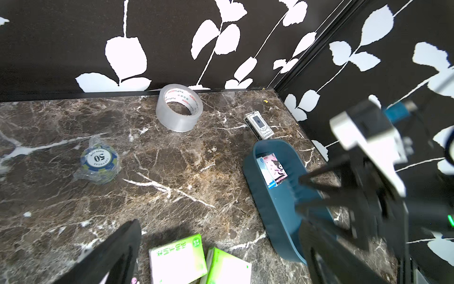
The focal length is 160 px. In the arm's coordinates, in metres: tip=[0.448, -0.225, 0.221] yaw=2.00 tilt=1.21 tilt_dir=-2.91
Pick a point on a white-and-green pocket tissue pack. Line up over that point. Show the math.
White-and-green pocket tissue pack: at (177, 259)
Spot straight below the gripper: (163, 256)
Gap right in the image ≈ 0.018 m
Gap up in the image ≈ -0.003 m
Image right, in the arm's axes = (cos(yaw), sin(yaw)) = (cos(2.00), sin(2.00)) = (-0.416, 0.909)
Image up, in the arm's axes = (-sin(yaw), cos(yaw)) = (-0.909, -0.416)
Move = gap right × image right + gap up × image up = 0.018 × (-0.416, 0.909) + (-0.003) × (-0.909, -0.416) = (-0.005, 0.018) m
New position = tip + move = (0.448, -0.225) + (-0.005, 0.018) = (0.443, -0.207) m
Distance to move = √((-0.005)² + 0.018²) = 0.019 m
Lined up before moving (within 0.02 m)? 0.019 < 0.02, so yes
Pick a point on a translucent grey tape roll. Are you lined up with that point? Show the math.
Translucent grey tape roll: at (178, 122)
Spot straight below the gripper: (163, 256)
Gap right in the image ≈ -0.021 m (measured parallel to the ground, though from here the point appears right of the landing spot)
Gap up in the image ≈ 0.221 m
Image right, in the arm's axes = (cos(yaw), sin(yaw)) = (cos(2.00), sin(2.00)) = (-0.416, 0.909)
Image up, in the arm's axes = (-sin(yaw), cos(yaw)) = (-0.909, -0.416)
Move = gap right × image right + gap up × image up = -0.021 × (-0.416, 0.909) + 0.221 × (-0.909, -0.416) = (-0.192, -0.111) m
New position = tip + move = (0.448, -0.225) + (-0.192, -0.111) = (0.256, -0.336) m
Distance to move = √((-0.192)² + (-0.111)²) = 0.222 m
Lined up (within 0.02 m)? 0.222 ≥ 0.02, so no
